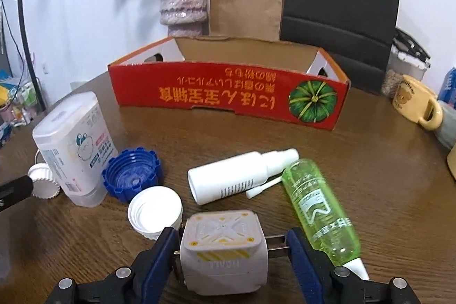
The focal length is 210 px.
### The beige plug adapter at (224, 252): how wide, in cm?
4.1 centimetres

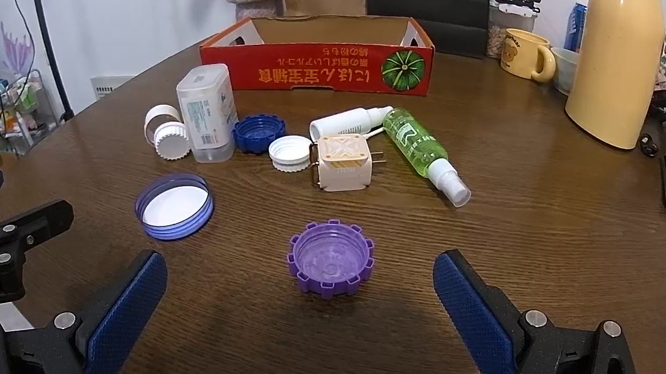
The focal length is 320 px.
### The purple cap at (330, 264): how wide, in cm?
5.1 centimetres

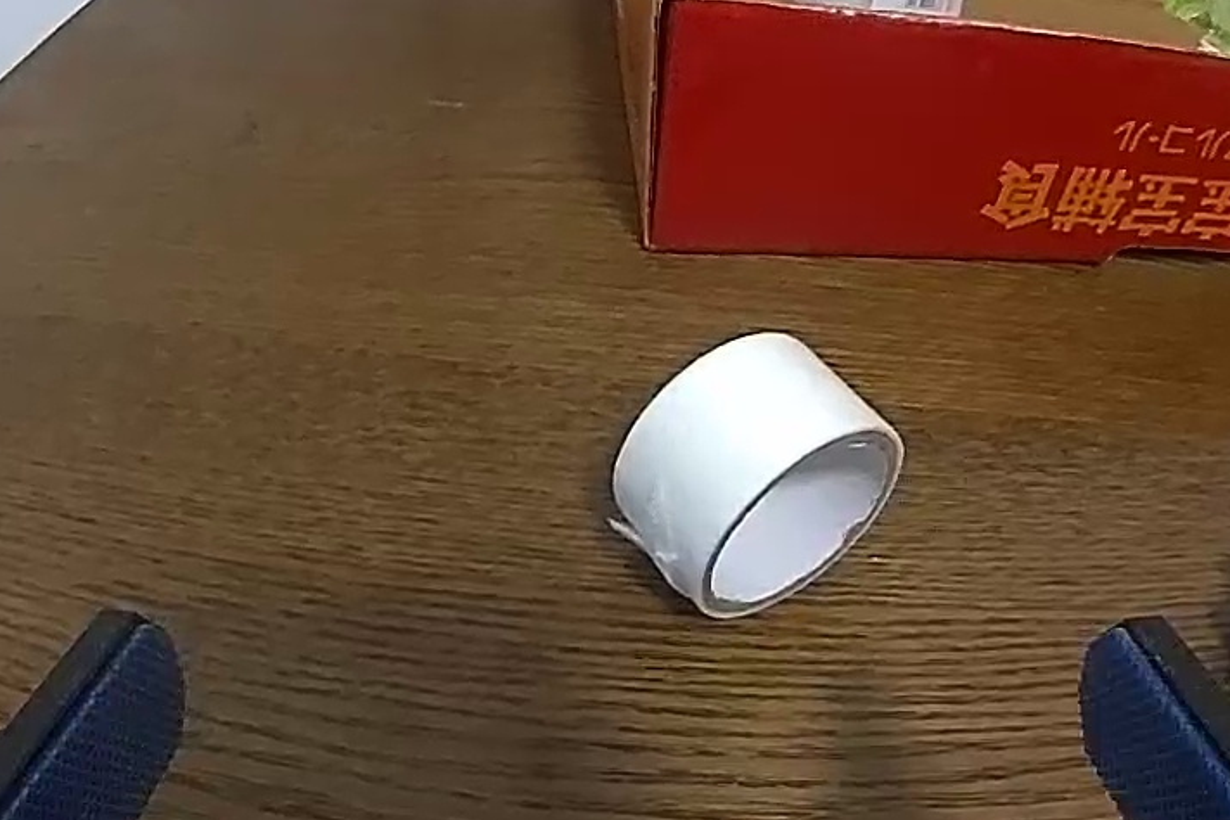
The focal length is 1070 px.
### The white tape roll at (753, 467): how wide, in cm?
4.2 centimetres

